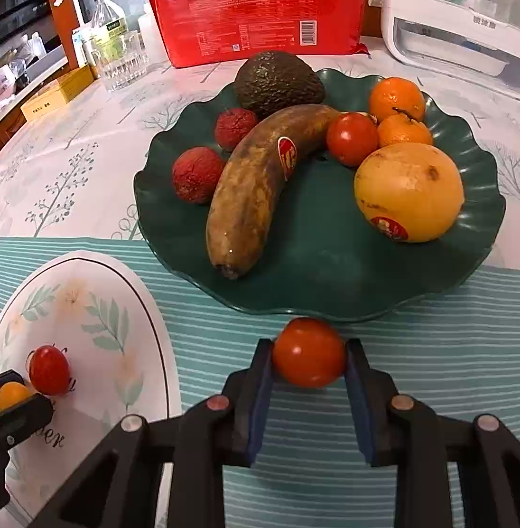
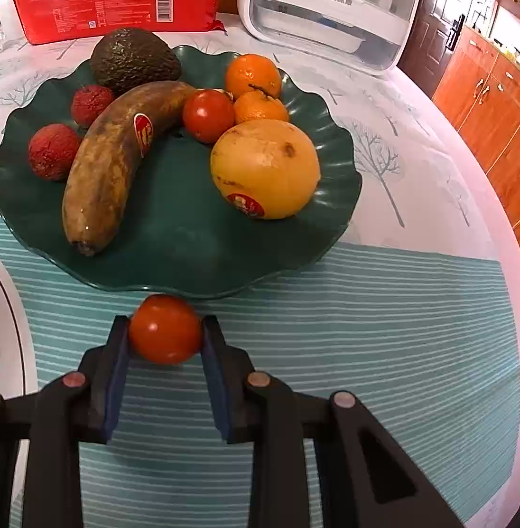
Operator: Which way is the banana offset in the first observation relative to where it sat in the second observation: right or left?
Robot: Right
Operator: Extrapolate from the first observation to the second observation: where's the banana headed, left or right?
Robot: Left
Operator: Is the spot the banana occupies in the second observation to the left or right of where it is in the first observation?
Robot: Left
